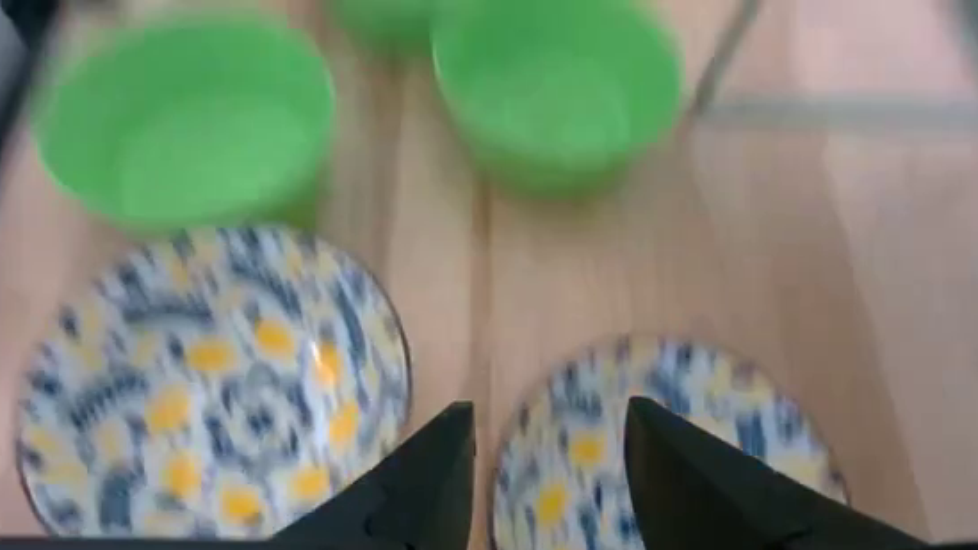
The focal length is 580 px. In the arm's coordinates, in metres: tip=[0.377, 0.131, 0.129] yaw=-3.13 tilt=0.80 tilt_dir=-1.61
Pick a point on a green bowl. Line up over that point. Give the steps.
Green bowl: pixel (184, 118)
Going straight down, the gripper lands at: (498, 507)
Error right in the picture ~ -0.157 m
Error up in the picture ~ 0.180 m
Picture right, in the arm's axes = (cos(yaw), sin(yaw)) = (cos(-3.13), sin(-3.13)) = (-1.000, -0.012)
Picture up, in the arm's axes = (-sin(yaw), cos(yaw)) = (0.012, -1.000)
Move = error right * picture right + error up * picture up = -0.157 * (-1.000, -0.012) + 0.180 * (0.012, -1.000) = (0.159, -0.178) m
New position = tip + move = (0.377, 0.131) + (0.159, -0.178) = (0.536, -0.047) m
Distance to move = sqrt(0.159**2 + (-0.178)**2) = 0.239 m
Lined up before moving (within 0.02 m)? 0.239 >= 0.02, so no
